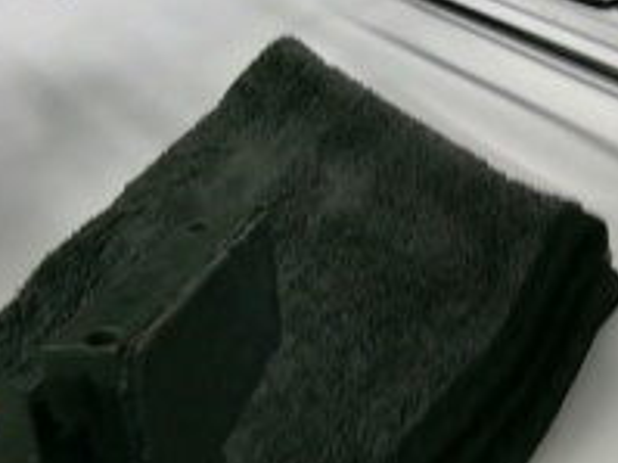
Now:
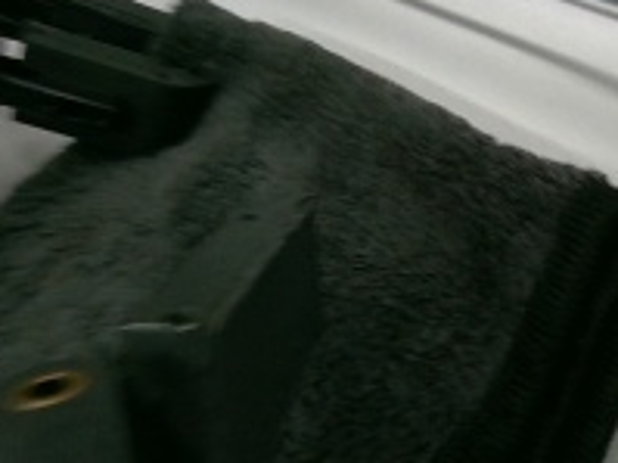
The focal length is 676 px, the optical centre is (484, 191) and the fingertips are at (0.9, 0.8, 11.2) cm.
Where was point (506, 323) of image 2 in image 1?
[505, 300]
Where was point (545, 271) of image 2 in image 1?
[535, 266]
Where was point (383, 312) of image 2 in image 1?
[418, 290]
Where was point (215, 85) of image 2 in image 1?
[292, 110]
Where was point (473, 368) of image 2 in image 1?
[474, 335]
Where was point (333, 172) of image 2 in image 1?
[384, 191]
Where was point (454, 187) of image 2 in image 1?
[475, 207]
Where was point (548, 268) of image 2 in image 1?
[537, 264]
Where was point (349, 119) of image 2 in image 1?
[398, 153]
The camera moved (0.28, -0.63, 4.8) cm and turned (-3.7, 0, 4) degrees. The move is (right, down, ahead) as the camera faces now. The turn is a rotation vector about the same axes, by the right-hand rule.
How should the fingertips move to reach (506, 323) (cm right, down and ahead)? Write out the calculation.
In image 1: (505, 300)
Lens distortion: small
With the camera's turn undone = (505, 300) rotated by (3.7, 0, -4) degrees = (511, 254)
Parallax in y = 254 - 323 = -69 px
Pixels from centre = 254 - 191 = 63 px
Depth = (focal length · move down - pixels from centre · move ahead) / parallax = (676 · (-0.63) - 63 · 4.8) / (-69) = (-425.88 - 302.4) / (-69) = -728.28 / (-69) = 10.6 cm
Right of the camera = (x - centre x) · depth / focal length = (506 - 484) · 10.6 / 676 = 0.3 cm
Down from the camera = (y - centre y) · depth / focal length = (323 - 191) · 10.6 / 676 = 2.1 cm
From the fingertips = (right, down, depth) - fingertips = (0.3, 2.1, 10.6) - (0.9, 0.8, 11.2) = (-0.6, 1.3, -0.6) cm
Is that point where the fingertips would close? maybe
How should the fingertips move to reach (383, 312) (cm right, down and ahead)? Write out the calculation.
In image 1: (418, 290)
Lens distortion: small
With the camera's turn undone = (418, 290) rotated by (3.7, 0, -4) degrees = (424, 250)
Parallax in y = 250 - 312 = -62 px
Pixels from centre = 250 - 191 = 59 px
Depth = (focal length · move down - pixels from centre · move ahead) / parallax = (676 · (-0.63) - 59 · 4.8) / (-62) = (-425.88 - 283.2) / (-62) = -709.08 / (-62) = 11.4 cm
Right of the camera = (x - centre x) · depth / focal length = (383 - 484) · 11.4 / 676 = -1.7 cm
Down from the camera = (y - centre y) · depth / focal length = (312 - 191) · 11.4 / 676 = 2.0 cm
From the fingertips = (right, down, depth) - fingertips = (-1.7, 2.0, 11.4) - (0.9, 0.8, 11.2) = (-2.6, 1.2, 0.2) cm
Is that point where the fingertips would close? maybe
